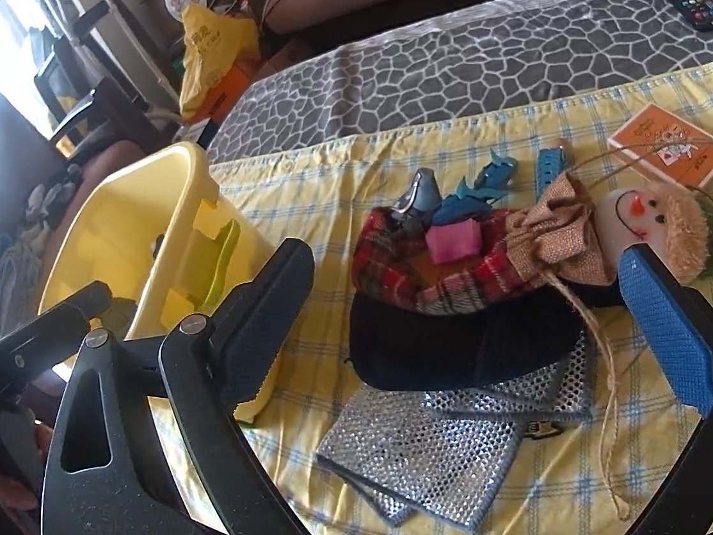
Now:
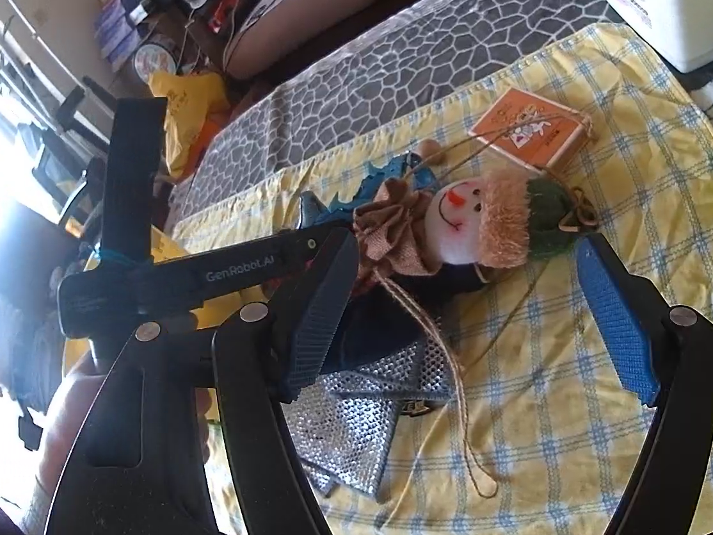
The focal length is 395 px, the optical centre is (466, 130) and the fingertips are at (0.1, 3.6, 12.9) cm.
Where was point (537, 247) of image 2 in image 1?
[709, 265]
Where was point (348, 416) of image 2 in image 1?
[448, 437]
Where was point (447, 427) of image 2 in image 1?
[577, 449]
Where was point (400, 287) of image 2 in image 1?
[575, 294]
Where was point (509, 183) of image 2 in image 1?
[686, 199]
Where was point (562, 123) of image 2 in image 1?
[709, 150]
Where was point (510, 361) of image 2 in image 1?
[653, 379]
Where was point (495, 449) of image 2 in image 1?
[629, 471]
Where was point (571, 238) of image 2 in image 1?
out of view
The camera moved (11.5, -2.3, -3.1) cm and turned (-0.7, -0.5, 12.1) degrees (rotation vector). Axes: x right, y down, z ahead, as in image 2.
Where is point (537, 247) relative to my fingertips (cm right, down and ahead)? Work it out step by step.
In image 1: (709, 265)
Lens distortion: too large to triangulate
Depth by eye ≈ 21.8 cm
Right of the camera ≈ 4.1 cm
Down from the camera ≈ 6.7 cm
Offset = (right, down, depth) − fingertips = (4.1, 6.7, 21.8) − (0.1, 3.6, 12.9) = (4.0, 3.1, 8.9) cm
Between the fingers? no
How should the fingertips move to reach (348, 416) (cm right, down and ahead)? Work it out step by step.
In image 1: (448, 437)
Lens distortion: too large to triangulate
Depth by eye ≈ 22.1 cm
Right of the camera ≈ -8.5 cm
Down from the camera ≈ 20.6 cm
Offset = (right, down, depth) − fingertips = (-8.5, 20.6, 22.1) − (0.1, 3.6, 12.9) = (-8.6, 17.0, 9.2) cm
Between the fingers? no
